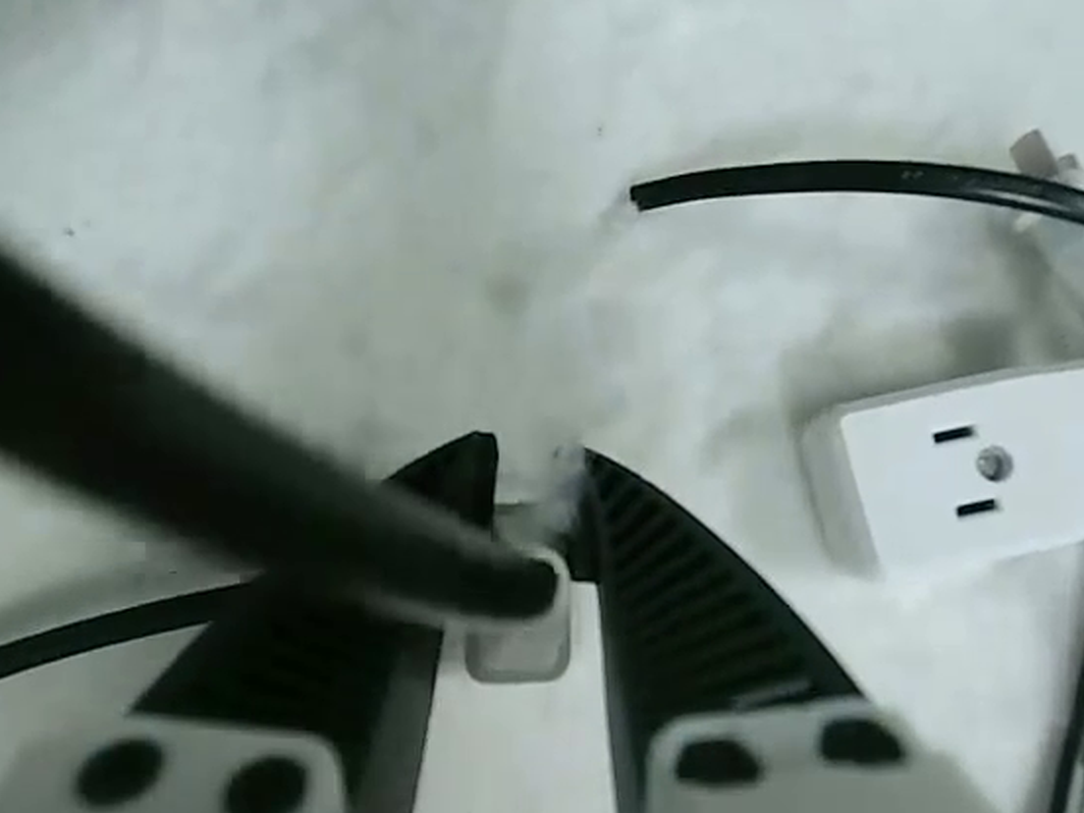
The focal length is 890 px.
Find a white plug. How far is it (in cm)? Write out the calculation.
Location: (971, 472)
Edge pixels: (956, 382), (995, 560)
Size in the image = √((995 - 956)² + (560 - 382)²) = 182 px
True size ≈ 2.8 cm
Distance = focal length · true size / size in the image = 890 · 2.8 / 182 = 13.7 cm
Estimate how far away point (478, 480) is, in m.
0.123
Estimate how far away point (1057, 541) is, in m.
0.139
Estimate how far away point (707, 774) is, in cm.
7.7
